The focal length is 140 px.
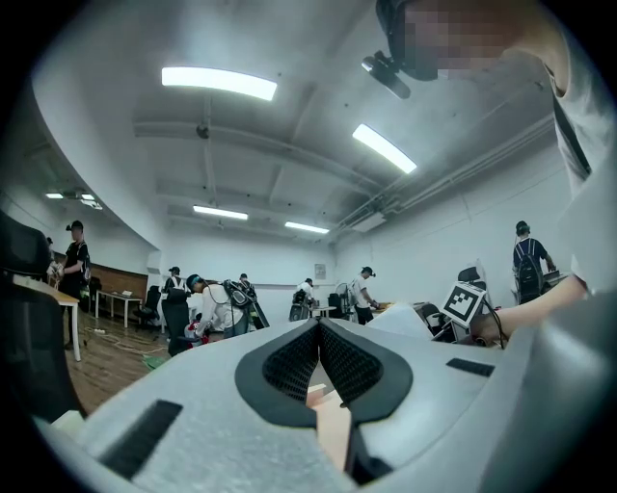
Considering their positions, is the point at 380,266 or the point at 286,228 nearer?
the point at 380,266

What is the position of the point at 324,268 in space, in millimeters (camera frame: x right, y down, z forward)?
(345, 755, 5175)

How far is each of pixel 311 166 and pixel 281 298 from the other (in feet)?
12.06

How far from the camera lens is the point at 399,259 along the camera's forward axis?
10.698 ft

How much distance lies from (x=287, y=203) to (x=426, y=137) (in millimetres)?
3446

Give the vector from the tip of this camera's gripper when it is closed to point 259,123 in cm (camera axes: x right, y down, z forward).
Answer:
(-88.6, -203.2, 172.8)

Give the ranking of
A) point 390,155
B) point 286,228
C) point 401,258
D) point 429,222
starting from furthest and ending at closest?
point 286,228 > point 401,258 > point 429,222 > point 390,155

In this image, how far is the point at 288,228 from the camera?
4.60 m

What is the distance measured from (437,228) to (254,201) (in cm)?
420.4

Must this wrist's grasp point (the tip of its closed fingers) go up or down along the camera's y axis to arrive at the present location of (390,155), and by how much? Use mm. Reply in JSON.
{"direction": "up", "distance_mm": 1306}

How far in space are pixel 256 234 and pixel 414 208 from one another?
4.44m

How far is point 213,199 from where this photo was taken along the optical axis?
2.92 m

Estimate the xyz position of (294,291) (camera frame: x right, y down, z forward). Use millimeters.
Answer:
(-640, 1400, 4482)

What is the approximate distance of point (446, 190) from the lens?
2.35m

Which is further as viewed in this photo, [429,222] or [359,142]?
[429,222]

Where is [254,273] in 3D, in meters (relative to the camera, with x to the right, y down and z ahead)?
(-1.787, 0.791, 4.075)

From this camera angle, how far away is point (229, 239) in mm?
4008

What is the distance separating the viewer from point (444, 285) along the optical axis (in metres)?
2.27

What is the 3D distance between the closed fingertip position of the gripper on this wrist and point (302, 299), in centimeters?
347.1

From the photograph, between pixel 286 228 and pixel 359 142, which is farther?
pixel 286 228

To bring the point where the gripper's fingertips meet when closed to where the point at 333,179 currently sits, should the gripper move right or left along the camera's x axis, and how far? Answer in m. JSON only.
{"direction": "right", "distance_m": 0.359}

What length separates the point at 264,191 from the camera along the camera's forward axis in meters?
3.22

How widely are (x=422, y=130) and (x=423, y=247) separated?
2.36 meters

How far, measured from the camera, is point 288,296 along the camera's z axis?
4360 millimetres

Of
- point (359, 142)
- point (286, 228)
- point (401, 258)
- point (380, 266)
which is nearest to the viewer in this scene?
point (359, 142)

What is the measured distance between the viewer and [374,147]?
1.58 metres

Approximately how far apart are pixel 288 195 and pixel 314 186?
0.69m
